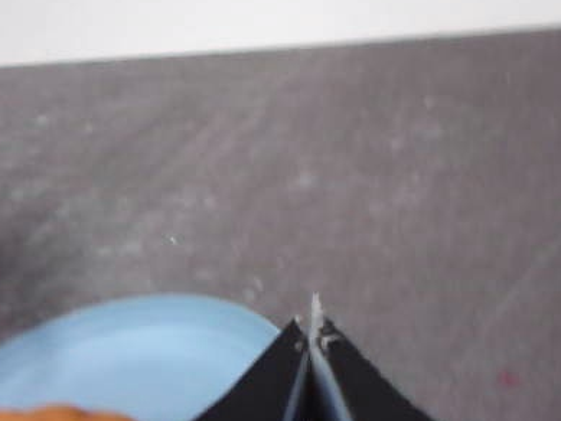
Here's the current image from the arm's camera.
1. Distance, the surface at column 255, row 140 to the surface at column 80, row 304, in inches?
~9.1 in
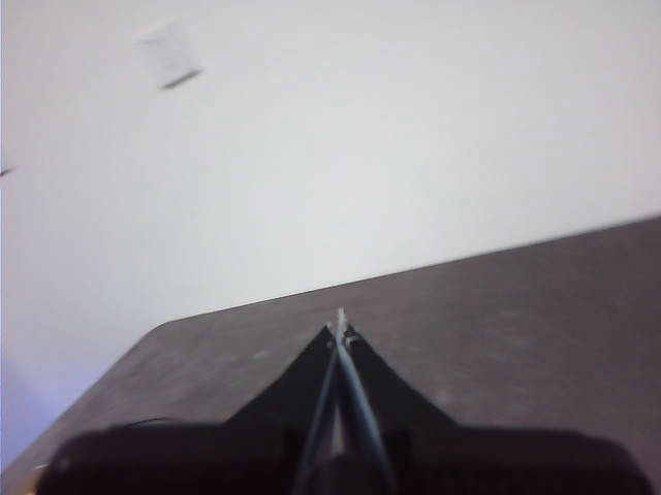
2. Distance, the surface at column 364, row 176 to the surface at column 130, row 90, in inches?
~18.4 in
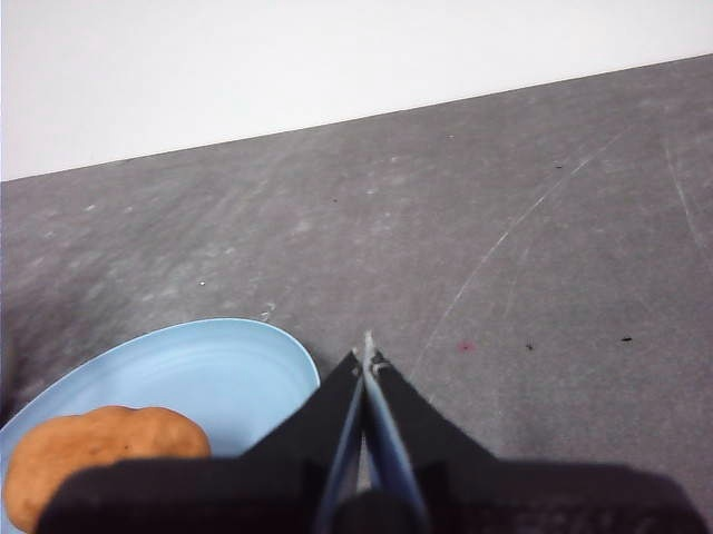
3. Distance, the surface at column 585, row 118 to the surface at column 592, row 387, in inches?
~15.8 in
